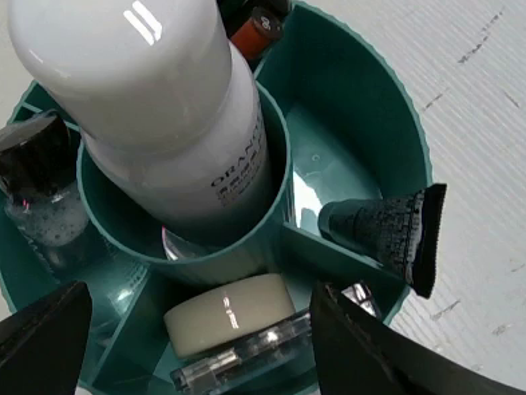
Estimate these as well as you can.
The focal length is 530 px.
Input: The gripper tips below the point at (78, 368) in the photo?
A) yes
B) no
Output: B) no
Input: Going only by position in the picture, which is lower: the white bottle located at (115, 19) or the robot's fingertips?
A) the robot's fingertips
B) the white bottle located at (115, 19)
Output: A) the robot's fingertips
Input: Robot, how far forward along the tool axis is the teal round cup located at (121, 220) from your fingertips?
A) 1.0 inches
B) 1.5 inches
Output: A) 1.0 inches
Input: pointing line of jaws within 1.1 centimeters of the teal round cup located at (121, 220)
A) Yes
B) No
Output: B) No
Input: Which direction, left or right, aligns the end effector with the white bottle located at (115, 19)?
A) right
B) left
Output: B) left
